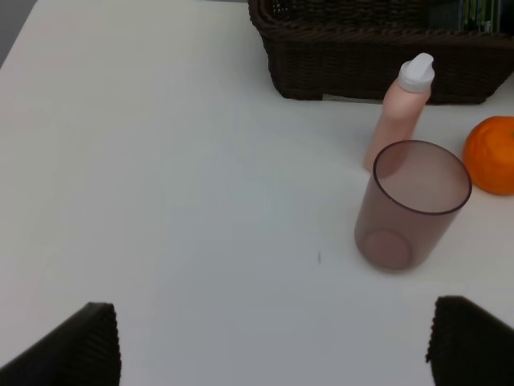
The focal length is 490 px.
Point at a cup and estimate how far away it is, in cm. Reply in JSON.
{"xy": [418, 189], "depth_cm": 37.9}
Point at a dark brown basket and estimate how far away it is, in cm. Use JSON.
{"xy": [347, 48], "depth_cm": 45.6}
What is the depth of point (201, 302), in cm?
38.7
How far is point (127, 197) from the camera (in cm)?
44.2
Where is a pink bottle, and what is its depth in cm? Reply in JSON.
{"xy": [405, 98], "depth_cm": 40.3}
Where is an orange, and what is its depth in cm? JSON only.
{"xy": [487, 157], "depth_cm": 43.5}
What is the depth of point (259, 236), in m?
0.426
